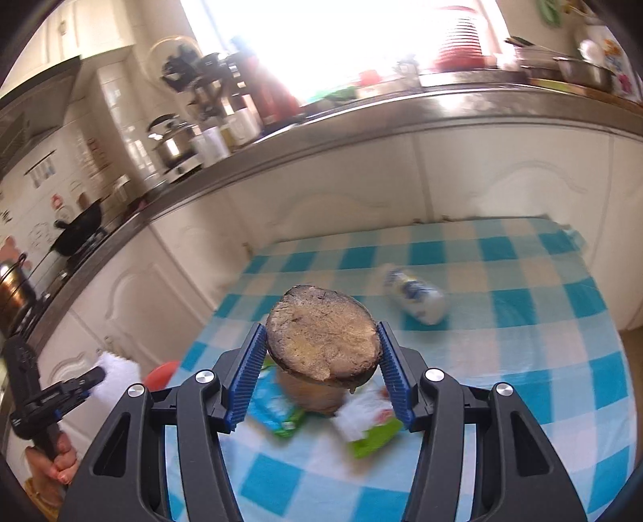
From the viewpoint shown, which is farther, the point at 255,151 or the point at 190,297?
the point at 190,297

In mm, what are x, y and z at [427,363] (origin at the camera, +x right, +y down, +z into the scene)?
(104, 97, 217)

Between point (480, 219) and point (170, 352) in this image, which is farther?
point (170, 352)

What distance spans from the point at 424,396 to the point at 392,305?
9.10 inches

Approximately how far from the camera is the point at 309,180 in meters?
0.429

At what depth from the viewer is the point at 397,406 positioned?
7.8cm

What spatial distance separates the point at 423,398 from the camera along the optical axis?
0.069m

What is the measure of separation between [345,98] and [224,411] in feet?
2.941

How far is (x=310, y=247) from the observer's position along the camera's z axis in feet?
1.557

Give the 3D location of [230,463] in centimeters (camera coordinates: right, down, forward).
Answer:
(-9.7, 20.7, 18.4)

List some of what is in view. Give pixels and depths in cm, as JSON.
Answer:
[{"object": "brown half-potato", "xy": [324, 341], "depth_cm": 10.6}]

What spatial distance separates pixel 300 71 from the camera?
719 millimetres

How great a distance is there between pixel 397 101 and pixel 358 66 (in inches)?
25.64

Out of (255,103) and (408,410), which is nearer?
(408,410)

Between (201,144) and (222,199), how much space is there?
0.194 m

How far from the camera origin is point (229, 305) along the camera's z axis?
1.363 ft

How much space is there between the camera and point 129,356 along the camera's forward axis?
0.585 metres

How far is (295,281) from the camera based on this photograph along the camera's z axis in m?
0.404
